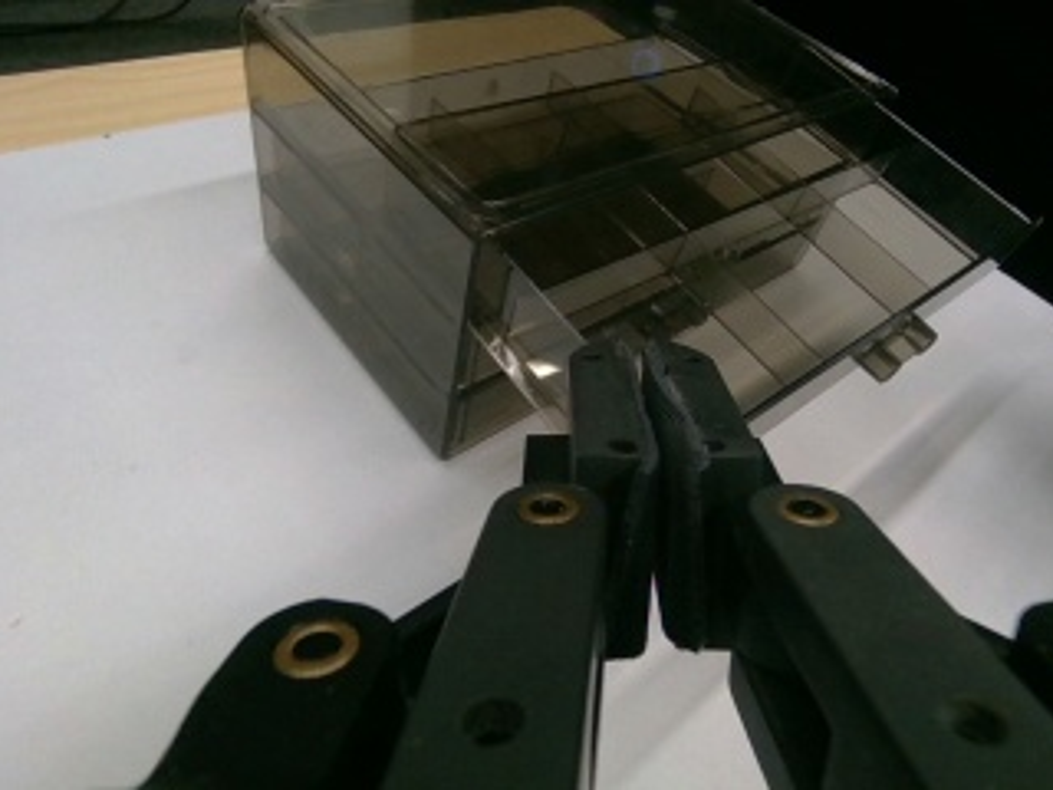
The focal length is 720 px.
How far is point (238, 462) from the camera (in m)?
0.242
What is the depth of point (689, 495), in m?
0.084
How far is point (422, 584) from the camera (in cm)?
23.0
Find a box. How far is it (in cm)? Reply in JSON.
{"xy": [462, 241], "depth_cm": 18.9}
